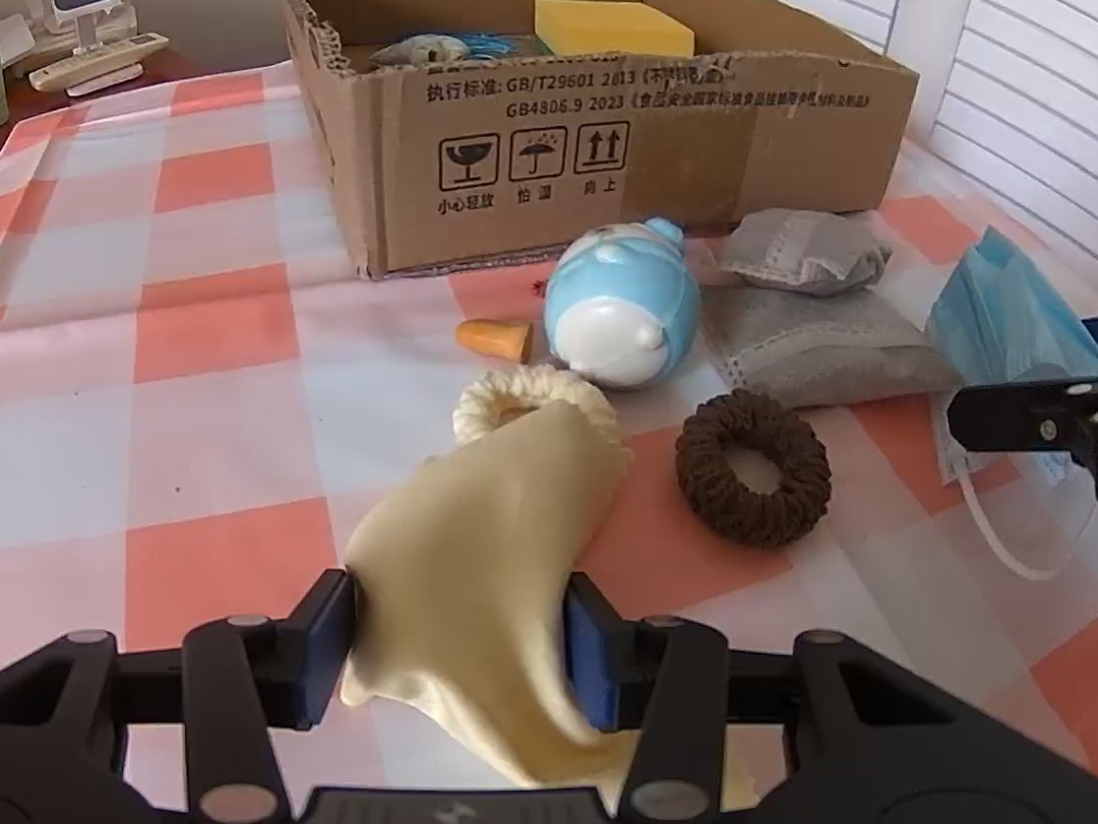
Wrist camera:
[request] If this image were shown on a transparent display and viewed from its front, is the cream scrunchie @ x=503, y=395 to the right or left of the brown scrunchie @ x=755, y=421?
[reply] left
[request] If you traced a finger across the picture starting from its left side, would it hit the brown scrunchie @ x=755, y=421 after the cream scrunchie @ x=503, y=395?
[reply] yes
